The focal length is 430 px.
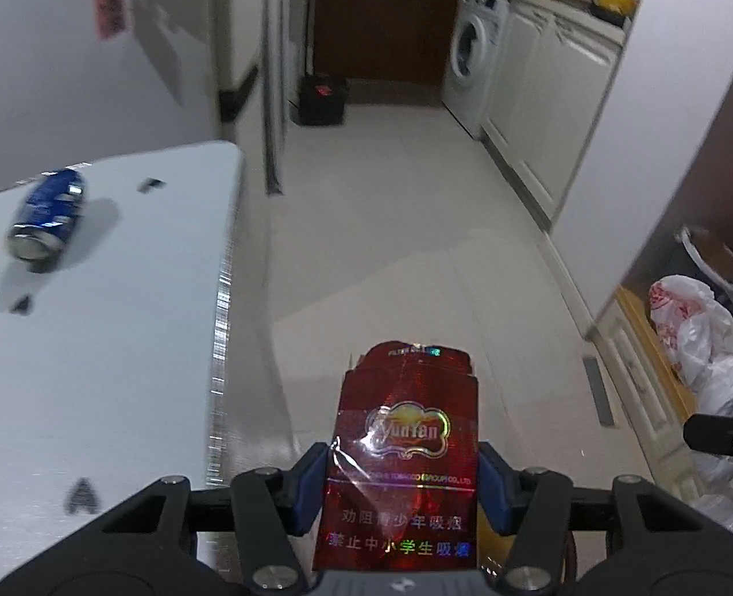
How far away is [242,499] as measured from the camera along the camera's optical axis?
0.278 feet

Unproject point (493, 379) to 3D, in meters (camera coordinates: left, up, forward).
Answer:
(-0.363, -0.230, 1.174)

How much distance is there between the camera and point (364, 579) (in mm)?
56

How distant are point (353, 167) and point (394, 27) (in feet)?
4.326

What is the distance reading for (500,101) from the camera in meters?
1.869

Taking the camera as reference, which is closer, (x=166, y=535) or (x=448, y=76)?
(x=166, y=535)

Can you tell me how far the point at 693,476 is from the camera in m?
0.783

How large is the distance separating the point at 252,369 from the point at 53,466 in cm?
21.7

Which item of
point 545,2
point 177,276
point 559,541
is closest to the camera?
point 559,541

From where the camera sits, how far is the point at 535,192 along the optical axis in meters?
1.656

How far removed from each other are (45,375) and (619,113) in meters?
1.414

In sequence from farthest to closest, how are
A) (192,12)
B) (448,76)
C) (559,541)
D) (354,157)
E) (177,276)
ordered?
(448,76), (354,157), (192,12), (177,276), (559,541)

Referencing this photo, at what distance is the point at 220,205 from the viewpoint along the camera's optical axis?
399mm

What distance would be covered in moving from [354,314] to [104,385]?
3.474 feet

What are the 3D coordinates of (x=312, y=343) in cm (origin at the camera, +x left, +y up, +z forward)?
(15.7, -13.0, 122.4)

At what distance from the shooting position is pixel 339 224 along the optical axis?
1.603 m

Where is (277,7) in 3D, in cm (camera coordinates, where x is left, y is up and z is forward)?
(31.6, 98.7, 118.5)

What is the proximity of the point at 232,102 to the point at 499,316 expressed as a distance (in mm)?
1009

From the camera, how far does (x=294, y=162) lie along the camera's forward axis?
1.907 metres

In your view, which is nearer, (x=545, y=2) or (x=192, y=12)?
(x=192, y=12)

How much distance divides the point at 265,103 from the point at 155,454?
4.743 ft

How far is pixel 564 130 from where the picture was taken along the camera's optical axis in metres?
1.390

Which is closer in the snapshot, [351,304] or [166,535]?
[166,535]
